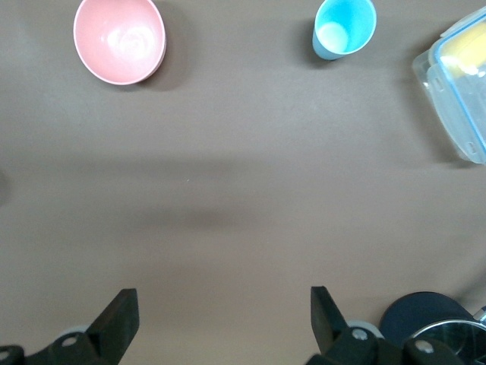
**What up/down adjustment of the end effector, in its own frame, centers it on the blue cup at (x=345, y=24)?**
Up: 26.3 centimeters

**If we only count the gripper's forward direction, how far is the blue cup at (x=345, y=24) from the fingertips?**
30.1 centimeters

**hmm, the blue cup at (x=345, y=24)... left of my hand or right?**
Right

